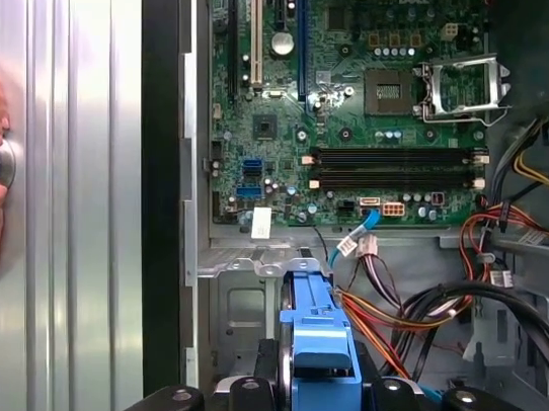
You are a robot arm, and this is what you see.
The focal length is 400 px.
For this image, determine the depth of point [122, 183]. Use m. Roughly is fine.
Close to 0.38 m.
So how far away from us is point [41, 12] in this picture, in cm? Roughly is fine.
Depth: 38 cm.
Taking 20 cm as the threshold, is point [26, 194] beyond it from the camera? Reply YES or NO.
YES.
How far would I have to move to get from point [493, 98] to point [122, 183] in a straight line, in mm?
It comes to 339 mm.
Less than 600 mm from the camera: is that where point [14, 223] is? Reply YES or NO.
YES.
